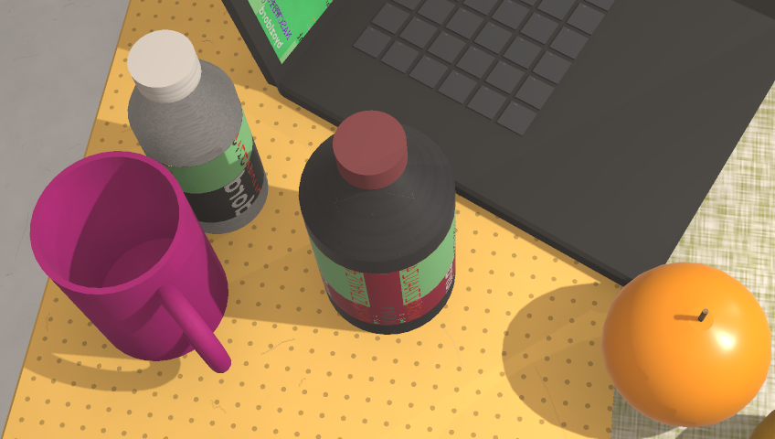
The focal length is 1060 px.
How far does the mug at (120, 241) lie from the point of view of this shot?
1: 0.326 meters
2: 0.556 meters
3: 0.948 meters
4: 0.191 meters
2: 0.556 meters
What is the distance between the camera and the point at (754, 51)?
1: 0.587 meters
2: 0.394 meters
1: 0.587 meters
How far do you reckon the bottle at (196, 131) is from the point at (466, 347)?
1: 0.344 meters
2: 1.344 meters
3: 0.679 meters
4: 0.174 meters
4: 0.174 meters
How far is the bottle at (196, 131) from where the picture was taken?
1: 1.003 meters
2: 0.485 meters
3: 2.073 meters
2: 0.485 meters
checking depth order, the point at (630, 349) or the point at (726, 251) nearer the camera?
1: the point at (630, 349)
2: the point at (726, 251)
1: the point at (630, 349)
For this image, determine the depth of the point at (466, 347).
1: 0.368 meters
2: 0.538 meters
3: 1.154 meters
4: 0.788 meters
2: 0.538 meters
